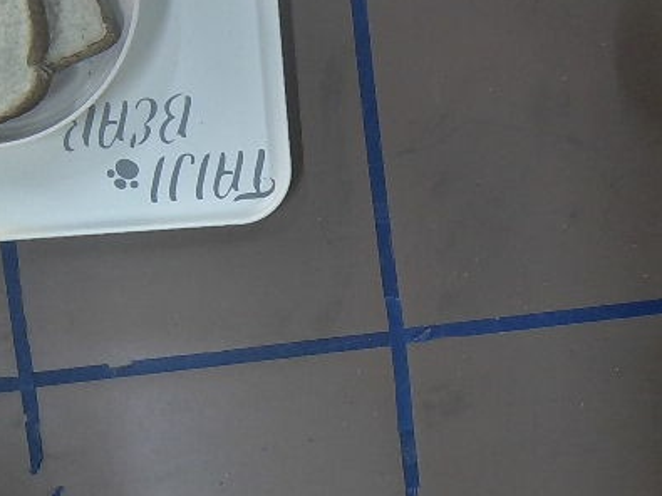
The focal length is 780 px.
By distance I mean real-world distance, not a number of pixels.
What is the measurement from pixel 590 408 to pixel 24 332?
37.8 centimetres

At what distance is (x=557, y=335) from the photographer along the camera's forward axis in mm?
510

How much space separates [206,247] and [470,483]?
236 millimetres

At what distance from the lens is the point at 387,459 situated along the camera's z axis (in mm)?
515

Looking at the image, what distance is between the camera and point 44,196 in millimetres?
520

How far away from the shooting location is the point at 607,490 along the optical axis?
0.510 meters

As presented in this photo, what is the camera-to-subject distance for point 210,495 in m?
0.518

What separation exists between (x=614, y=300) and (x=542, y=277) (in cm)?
5.1

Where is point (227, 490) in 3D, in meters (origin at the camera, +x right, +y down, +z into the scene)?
(-0.069, 0.162, 0.518)

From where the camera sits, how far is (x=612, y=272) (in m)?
0.508

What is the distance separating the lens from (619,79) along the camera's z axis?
506 mm

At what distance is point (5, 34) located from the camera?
0.483m

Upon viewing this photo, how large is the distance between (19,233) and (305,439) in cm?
23.0

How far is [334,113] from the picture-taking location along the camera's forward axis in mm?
513

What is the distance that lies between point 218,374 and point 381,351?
10.9cm

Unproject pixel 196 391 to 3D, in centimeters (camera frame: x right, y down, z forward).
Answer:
(-8.9, 9.5, 51.8)

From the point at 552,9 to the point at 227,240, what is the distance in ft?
0.852

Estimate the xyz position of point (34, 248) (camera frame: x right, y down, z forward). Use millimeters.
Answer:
(-194, 1, 522)
